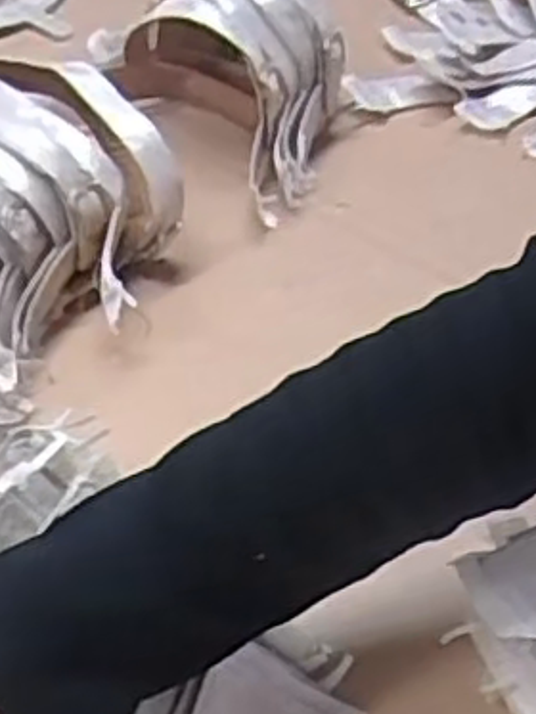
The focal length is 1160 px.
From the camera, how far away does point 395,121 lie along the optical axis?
29.54 inches

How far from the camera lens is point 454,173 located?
0.705 m

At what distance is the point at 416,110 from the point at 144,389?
29.8 cm

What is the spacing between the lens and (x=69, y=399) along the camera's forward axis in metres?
0.561

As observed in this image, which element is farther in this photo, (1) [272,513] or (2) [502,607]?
(2) [502,607]

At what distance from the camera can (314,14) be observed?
70.9 centimetres

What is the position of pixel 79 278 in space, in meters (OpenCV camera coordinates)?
(-0.097, -0.039, 0.609)

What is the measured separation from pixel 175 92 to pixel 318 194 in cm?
13.0

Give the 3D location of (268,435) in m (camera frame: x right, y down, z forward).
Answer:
(0.000, 0.027, 0.387)

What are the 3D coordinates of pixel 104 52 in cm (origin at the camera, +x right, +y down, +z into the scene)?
(-10.4, -19.1, 77.4)

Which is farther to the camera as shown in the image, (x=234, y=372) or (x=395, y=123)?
(x=395, y=123)

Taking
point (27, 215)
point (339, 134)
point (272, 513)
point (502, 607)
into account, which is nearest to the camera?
point (272, 513)

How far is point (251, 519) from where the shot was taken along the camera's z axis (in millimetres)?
365

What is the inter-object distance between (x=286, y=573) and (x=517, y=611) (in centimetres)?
8.9

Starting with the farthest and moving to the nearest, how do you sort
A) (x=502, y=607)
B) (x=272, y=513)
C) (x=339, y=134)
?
1. (x=339, y=134)
2. (x=502, y=607)
3. (x=272, y=513)

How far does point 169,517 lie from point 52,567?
0.131 ft

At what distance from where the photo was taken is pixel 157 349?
58.4 centimetres

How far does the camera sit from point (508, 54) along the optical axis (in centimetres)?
77.4

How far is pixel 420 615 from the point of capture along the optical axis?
0.452 metres

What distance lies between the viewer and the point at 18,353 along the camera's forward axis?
0.557 meters

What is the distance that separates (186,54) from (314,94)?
101 millimetres

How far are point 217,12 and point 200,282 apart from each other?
0.545 ft
